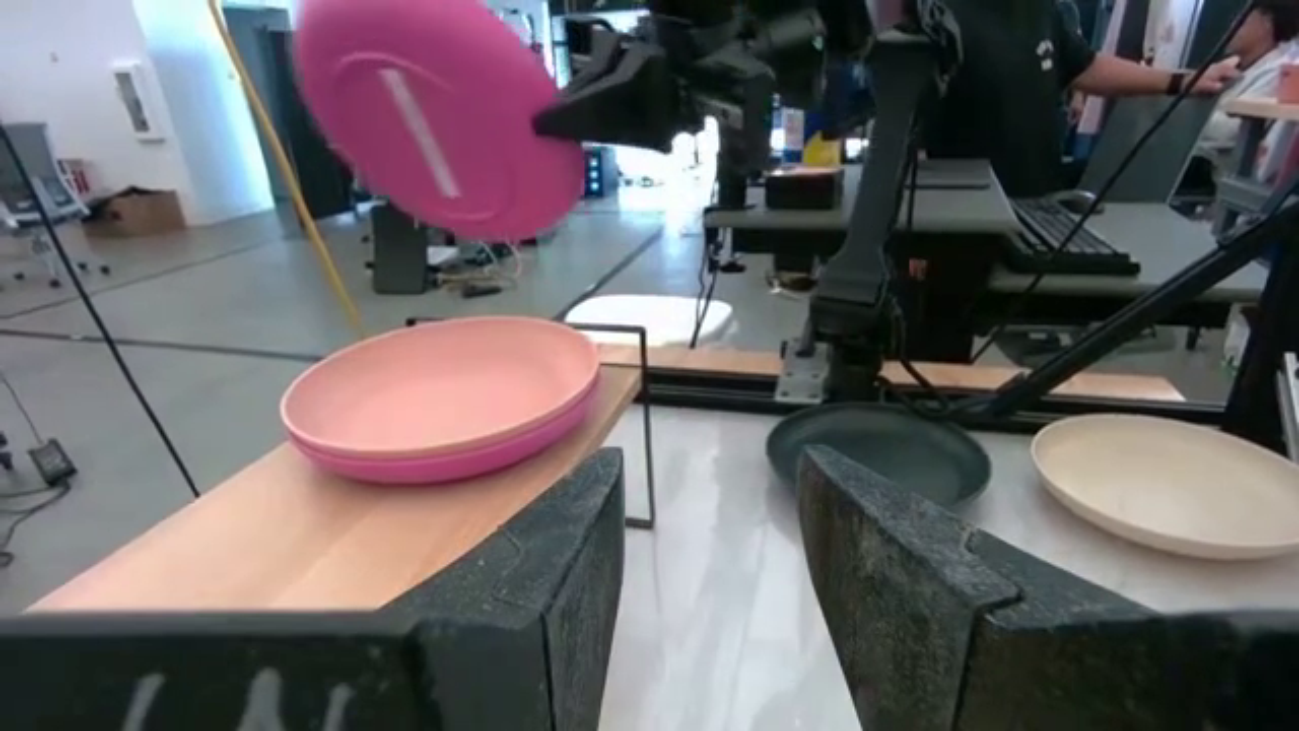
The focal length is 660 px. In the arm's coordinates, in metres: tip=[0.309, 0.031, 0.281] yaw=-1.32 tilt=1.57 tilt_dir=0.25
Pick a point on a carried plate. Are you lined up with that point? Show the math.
Carried plate: at (433, 118)
Where the gripper would land, going straight down: below the picture
Offset right in the picture ≈ -0.134 m
Offset up in the picture ≈ 0.303 m
Picture right, in the arm's axes = (cos(yaw), sin(yaw)) = (cos(-1.32), sin(-1.32)) = (0.248, -0.969)
Picture up, in the arm's axes = (-sin(yaw), cos(yaw)) = (0.969, 0.248)
Move = offset right × picture right + offset up × picture up = -0.134 × (0.248, -0.969) + 0.303 × (0.969, 0.248) = (0.260, 0.205) m
Target = tip + move = (0.309, 0.031) + (0.260, 0.205) = (0.569, 0.236) m
Distance to move = √(0.260² + 0.205²) = 0.331 m
Lined up (within 0.02 m)? 0.331 ≥ 0.02, so no
